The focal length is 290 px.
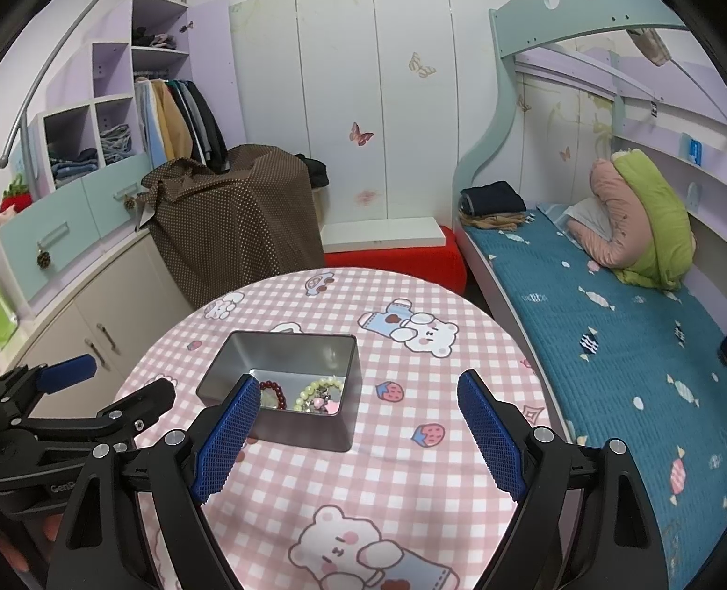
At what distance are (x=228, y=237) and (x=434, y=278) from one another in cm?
98.2

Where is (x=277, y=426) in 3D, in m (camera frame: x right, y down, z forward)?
(-0.075, 0.116, 0.228)

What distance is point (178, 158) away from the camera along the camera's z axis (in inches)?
36.56

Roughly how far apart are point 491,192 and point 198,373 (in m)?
1.443

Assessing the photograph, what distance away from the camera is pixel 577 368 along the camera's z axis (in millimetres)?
596

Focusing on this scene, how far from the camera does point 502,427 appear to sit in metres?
0.075

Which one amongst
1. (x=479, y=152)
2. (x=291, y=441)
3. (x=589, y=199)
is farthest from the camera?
(x=479, y=152)

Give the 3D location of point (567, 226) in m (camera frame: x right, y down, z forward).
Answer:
(1.087, -0.371, 1.231)

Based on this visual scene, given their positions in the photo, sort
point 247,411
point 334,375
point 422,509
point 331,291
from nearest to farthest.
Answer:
point 247,411 → point 422,509 → point 334,375 → point 331,291

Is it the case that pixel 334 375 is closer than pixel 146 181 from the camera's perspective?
Yes

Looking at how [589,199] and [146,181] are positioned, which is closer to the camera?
[146,181]

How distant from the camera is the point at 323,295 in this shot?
465 mm

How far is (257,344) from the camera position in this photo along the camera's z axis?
0.306 meters

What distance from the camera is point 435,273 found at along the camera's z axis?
55.47 inches

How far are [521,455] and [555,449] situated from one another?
11mm

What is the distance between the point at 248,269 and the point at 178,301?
0.411m

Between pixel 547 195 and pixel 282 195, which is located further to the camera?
pixel 547 195

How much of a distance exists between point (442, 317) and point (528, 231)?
1.189m

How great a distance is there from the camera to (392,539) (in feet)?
0.554

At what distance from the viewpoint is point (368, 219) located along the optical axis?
1641 mm

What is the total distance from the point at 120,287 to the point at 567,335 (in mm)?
1407

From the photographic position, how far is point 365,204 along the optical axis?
159.1cm

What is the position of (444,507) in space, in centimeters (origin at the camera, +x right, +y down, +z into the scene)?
(7.0, 17.7, 18.8)
